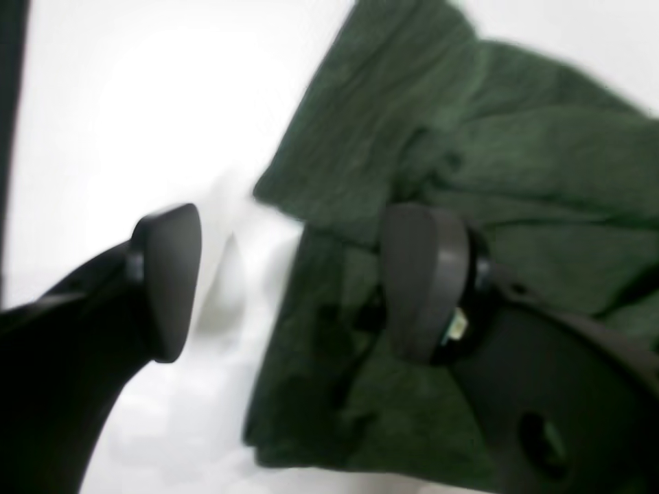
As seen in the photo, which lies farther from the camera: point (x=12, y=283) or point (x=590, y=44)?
point (x=590, y=44)
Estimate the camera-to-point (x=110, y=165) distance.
13.2 centimeters
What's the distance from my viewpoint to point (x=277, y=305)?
14.7 centimeters
